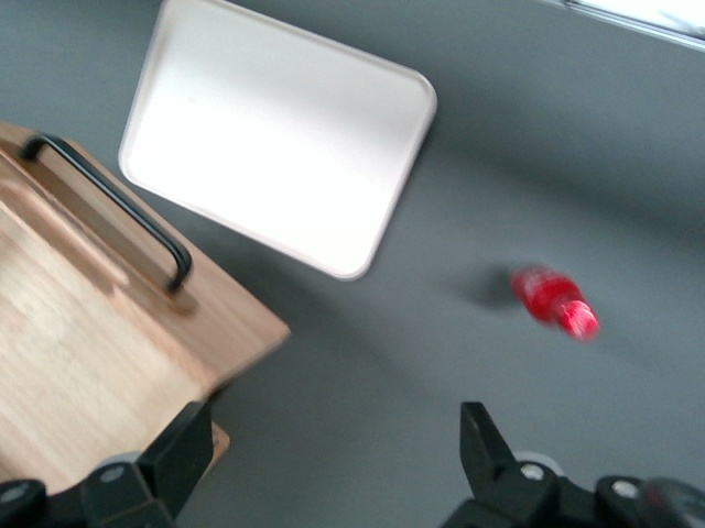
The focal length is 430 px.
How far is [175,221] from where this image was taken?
23.32 inches

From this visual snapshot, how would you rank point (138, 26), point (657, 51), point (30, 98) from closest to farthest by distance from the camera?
1. point (657, 51)
2. point (138, 26)
3. point (30, 98)

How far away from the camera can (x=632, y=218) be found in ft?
1.624

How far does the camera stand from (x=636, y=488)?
8.7 centimetres

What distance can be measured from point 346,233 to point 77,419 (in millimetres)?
344

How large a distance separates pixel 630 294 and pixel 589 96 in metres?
0.239

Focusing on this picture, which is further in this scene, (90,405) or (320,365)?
(320,365)

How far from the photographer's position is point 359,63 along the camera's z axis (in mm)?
528

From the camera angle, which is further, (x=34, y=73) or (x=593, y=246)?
(x=34, y=73)

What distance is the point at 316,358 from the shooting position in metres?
0.579

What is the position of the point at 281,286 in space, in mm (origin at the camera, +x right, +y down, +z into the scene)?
(-103, 30, 577)

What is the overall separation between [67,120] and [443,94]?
0.529 meters

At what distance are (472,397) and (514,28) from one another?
456 millimetres

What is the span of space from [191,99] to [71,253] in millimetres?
350

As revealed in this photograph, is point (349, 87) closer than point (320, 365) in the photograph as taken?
Yes

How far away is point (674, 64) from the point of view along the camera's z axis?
0.471 meters

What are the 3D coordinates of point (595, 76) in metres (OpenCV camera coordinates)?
(0.275, -0.218, 0.486)

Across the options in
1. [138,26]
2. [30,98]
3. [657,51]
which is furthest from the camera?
[30,98]

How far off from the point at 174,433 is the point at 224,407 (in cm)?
53.7

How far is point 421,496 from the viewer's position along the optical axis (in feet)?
1.885

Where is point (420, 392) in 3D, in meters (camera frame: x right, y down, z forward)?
(0.083, 0.169, 0.560)

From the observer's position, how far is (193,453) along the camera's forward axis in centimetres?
12.6

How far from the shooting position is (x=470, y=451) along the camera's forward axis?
0.406ft
